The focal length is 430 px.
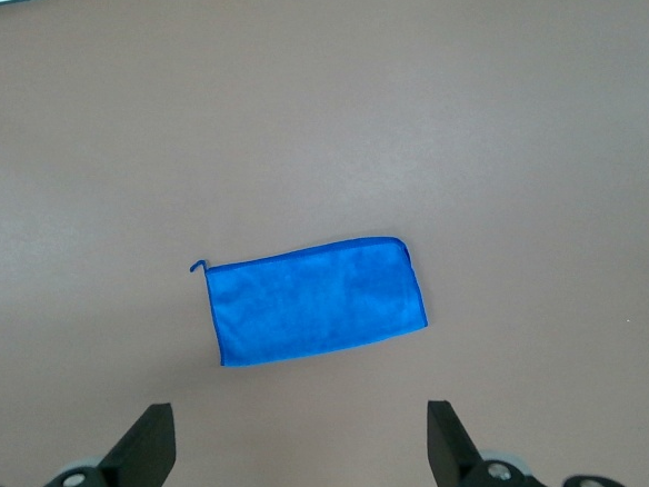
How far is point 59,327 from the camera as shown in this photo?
622mm

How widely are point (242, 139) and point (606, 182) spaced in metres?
0.518

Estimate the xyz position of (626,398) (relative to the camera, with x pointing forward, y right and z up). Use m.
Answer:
(0.616, 0.444, -0.228)

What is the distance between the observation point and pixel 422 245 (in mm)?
614

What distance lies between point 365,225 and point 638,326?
0.424 meters

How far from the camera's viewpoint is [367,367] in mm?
624

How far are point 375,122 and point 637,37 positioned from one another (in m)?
0.381

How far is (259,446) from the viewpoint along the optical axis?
0.632 meters

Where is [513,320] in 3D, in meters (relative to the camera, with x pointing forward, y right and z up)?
(0.614, 0.274, -0.112)

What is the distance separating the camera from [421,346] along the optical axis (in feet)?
2.034

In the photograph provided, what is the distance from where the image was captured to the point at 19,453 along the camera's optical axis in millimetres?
629

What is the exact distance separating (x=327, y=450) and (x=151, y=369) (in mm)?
285

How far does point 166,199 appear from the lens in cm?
61.3

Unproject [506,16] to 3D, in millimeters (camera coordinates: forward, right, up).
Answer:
(595, 252, 315)

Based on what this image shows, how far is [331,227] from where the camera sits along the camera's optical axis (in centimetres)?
61.8

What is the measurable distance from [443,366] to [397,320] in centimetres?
9.8

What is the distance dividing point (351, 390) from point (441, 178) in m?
0.333

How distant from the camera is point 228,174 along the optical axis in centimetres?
61.1
